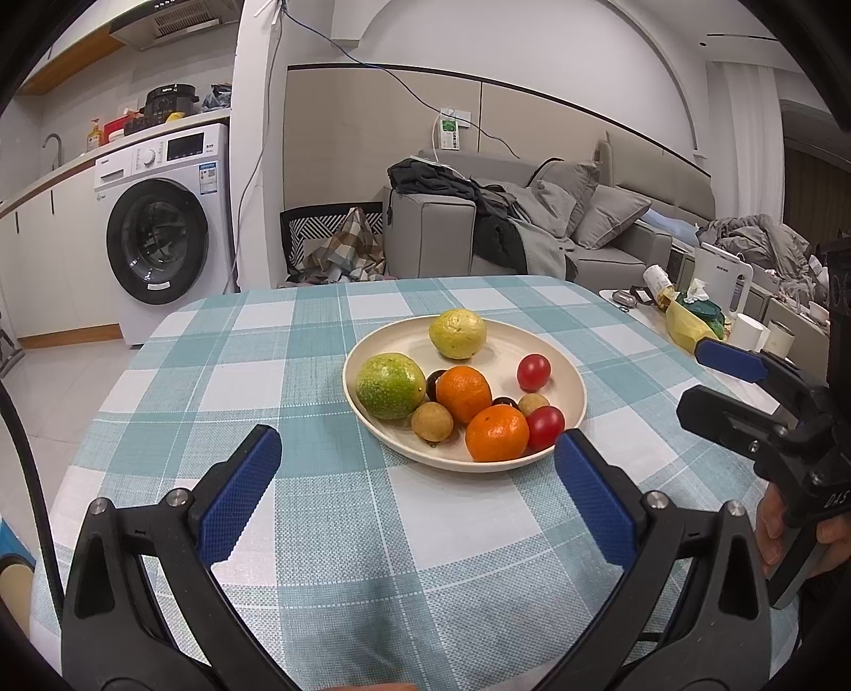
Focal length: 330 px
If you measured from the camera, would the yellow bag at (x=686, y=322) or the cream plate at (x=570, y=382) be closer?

the cream plate

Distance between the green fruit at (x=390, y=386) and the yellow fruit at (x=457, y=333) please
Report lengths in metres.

0.099 m

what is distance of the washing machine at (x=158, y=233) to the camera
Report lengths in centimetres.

100.9 cm

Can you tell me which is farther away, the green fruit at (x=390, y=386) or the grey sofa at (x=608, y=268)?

the grey sofa

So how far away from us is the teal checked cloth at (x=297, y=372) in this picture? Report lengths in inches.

11.3 in

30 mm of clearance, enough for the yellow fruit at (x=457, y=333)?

no

